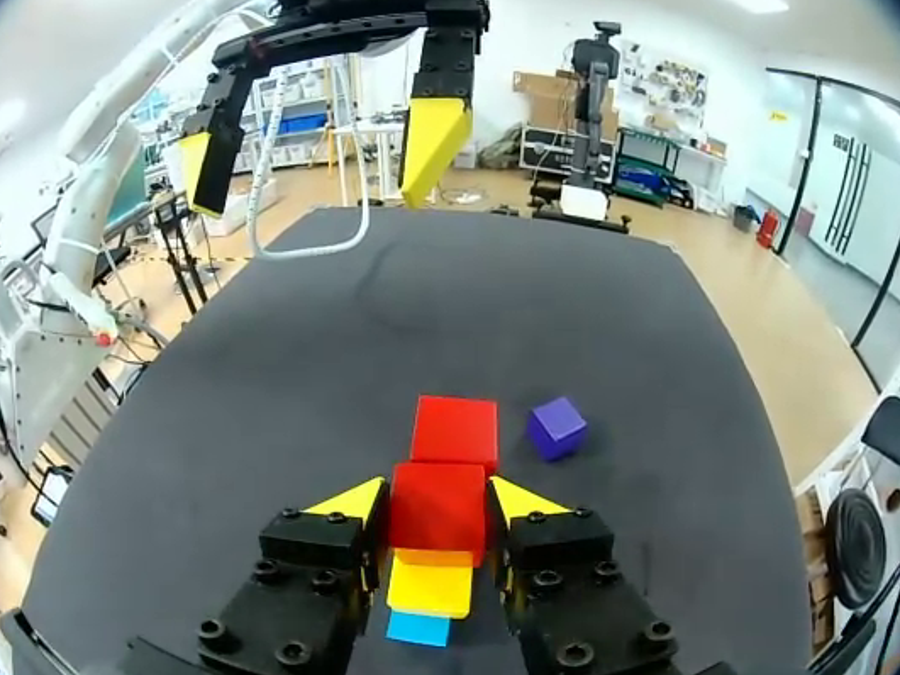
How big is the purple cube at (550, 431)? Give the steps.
True span: about 4.0 cm
Edges: (531, 442), (580, 417)
Span in pixels = sqrt((580 - 531)^2 + (442 - 417)^2) = 55 px
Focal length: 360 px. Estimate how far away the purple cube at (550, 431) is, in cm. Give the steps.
Distance = focal length * true span / span in pixels = 360 * 4.0 / 55 = 26.2 cm
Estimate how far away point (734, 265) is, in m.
2.268
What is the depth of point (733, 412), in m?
0.274
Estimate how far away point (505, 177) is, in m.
3.351
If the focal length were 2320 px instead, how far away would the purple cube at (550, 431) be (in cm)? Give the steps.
Distance = focal length * true span / span in pixels = 2320 * 4.0 / 55 = 168.7 cm
